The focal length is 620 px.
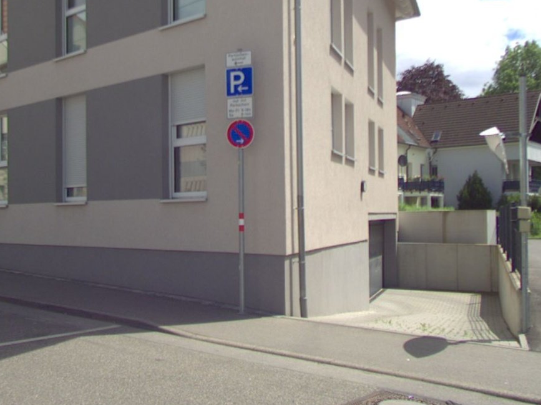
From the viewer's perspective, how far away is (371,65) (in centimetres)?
1708

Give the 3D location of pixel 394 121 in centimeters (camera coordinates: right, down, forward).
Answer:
(401, -259, 2095)

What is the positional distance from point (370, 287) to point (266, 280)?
7.12 m

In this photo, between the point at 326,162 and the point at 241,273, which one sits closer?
the point at 241,273

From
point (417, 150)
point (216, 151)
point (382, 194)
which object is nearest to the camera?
point (216, 151)

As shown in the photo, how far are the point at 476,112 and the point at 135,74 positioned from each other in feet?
162

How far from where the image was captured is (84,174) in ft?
39.7

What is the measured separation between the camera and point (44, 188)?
12625 millimetres

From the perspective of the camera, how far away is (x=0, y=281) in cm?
1193

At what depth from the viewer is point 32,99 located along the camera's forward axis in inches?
507

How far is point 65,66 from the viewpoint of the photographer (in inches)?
480

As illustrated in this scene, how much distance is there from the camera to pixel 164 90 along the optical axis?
34.8ft

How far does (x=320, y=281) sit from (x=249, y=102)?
3.50 metres

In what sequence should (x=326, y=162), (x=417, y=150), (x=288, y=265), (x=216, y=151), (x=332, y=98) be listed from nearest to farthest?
(x=288, y=265)
(x=216, y=151)
(x=326, y=162)
(x=332, y=98)
(x=417, y=150)

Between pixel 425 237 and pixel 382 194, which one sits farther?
pixel 425 237

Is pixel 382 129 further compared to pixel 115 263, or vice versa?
pixel 382 129

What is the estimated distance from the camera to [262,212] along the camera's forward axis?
924 cm

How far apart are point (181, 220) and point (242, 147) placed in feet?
6.10

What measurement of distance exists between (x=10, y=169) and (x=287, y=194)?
7.43 metres

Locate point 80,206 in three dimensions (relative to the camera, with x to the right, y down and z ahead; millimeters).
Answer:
(-3712, 71, 11831)

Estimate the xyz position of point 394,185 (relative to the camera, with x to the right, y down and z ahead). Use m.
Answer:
(3.90, -0.51, 20.47)

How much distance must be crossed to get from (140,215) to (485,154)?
152ft

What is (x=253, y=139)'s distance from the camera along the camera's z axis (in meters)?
9.05
